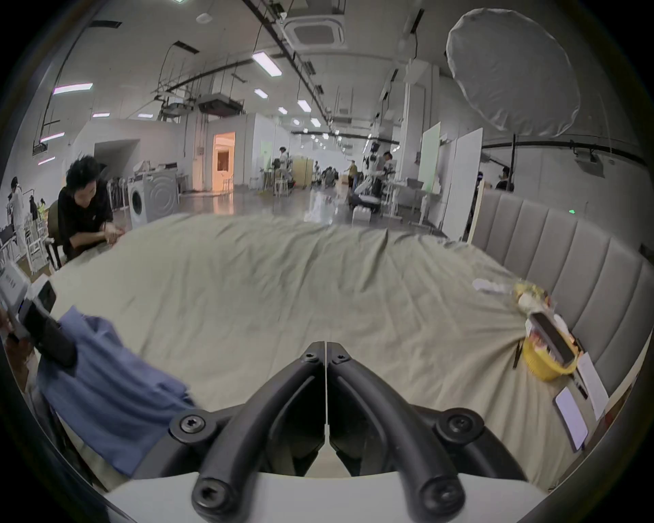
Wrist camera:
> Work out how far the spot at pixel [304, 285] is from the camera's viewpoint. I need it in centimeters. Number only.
44.5
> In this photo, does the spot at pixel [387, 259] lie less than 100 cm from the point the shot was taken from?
yes
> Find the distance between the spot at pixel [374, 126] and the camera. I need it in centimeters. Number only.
599.2
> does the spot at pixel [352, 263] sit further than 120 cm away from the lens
no
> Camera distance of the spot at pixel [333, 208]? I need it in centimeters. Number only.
422.6
